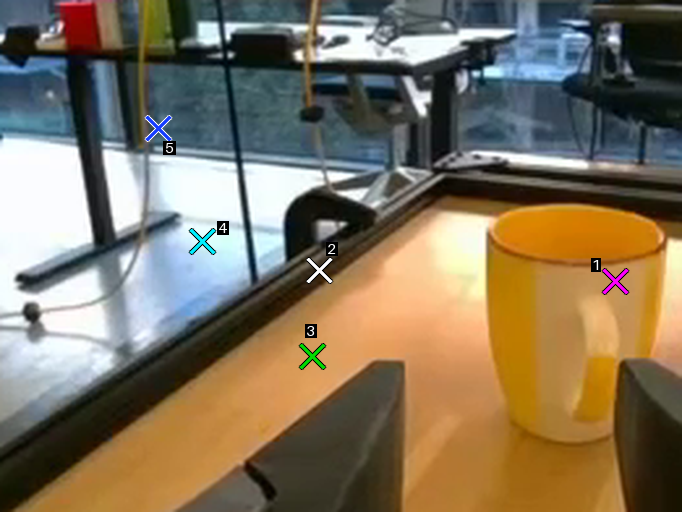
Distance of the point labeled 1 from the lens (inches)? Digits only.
14
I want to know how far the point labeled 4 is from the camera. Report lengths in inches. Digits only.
128
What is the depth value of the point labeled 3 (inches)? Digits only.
21
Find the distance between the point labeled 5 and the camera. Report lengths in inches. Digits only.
153
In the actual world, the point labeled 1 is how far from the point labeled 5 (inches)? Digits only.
145
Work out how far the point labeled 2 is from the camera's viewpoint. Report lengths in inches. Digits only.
25
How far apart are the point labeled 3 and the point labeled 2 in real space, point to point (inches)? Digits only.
5
